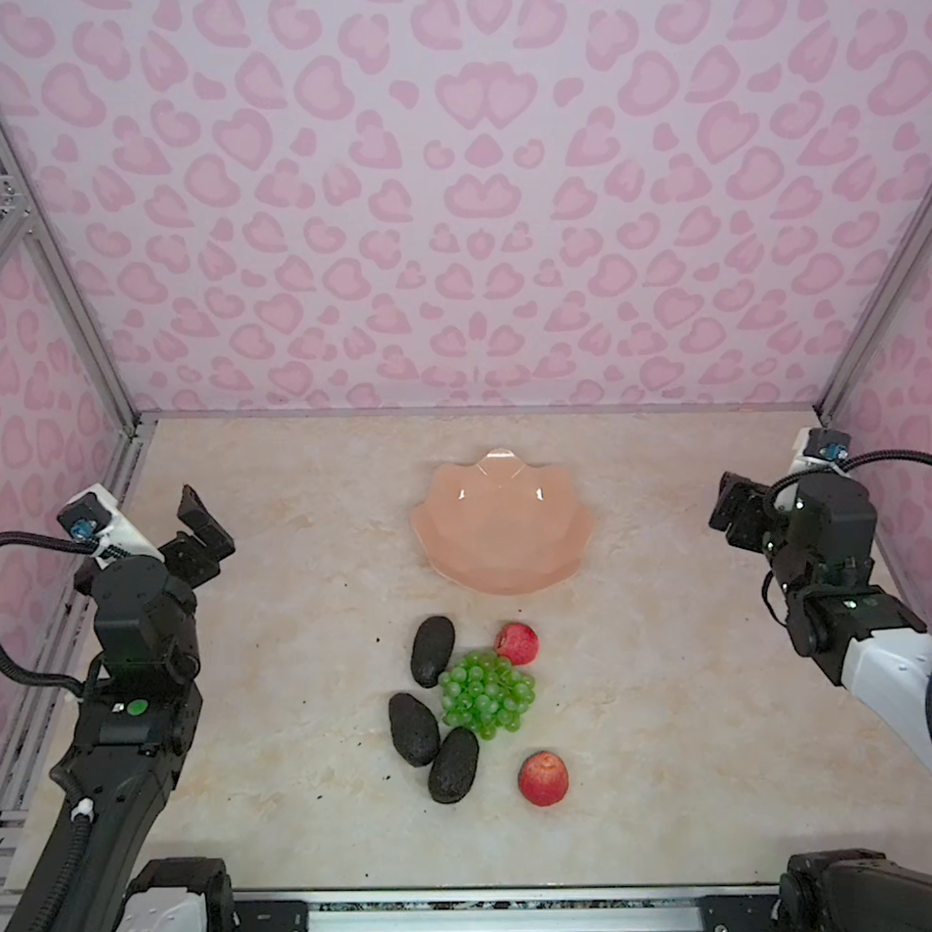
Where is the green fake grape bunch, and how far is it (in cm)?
(482, 692), 86.0 cm
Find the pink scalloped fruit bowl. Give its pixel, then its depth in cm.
(499, 522), 105.3 cm
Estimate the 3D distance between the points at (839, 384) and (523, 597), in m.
0.656
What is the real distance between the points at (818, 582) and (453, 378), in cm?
70.7
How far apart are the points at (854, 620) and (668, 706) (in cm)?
35.8
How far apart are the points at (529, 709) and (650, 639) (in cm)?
20.0
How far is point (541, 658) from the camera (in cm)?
94.8
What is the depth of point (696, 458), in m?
1.172
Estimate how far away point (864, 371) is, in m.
1.179
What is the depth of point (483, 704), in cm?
85.2
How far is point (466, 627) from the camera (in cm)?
98.0
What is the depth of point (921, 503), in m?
1.056
